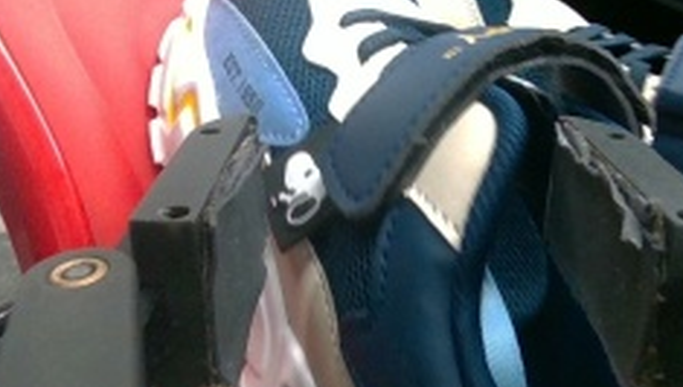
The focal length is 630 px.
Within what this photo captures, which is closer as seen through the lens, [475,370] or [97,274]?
[97,274]

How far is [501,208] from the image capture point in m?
0.105

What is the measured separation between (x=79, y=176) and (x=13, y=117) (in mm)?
21

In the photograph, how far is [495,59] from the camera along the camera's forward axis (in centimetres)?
11.3

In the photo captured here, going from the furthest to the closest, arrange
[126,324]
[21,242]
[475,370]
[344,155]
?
[21,242] > [344,155] > [475,370] > [126,324]

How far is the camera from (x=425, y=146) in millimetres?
113

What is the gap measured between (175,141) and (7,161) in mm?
40

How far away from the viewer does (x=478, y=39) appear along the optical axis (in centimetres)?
11.6

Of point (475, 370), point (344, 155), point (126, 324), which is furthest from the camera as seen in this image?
point (344, 155)

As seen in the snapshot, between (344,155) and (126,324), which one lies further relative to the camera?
(344,155)

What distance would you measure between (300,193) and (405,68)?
33mm

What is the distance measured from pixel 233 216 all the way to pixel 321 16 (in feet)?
0.301

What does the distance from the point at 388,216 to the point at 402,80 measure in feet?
0.094

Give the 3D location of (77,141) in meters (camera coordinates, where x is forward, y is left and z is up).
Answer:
(0.166, 0.069, 0.014)

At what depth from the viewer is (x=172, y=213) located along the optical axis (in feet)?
0.259

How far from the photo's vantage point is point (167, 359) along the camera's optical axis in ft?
0.272

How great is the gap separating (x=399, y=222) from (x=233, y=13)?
0.089m

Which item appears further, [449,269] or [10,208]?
[10,208]

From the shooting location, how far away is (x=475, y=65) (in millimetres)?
117

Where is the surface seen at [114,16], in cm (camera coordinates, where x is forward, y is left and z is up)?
(19.5, 7.0, 5.5)

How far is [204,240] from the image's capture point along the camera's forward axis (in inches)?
3.10

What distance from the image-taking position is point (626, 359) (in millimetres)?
83

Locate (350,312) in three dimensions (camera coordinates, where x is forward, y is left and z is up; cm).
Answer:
(11.8, -0.2, -2.2)
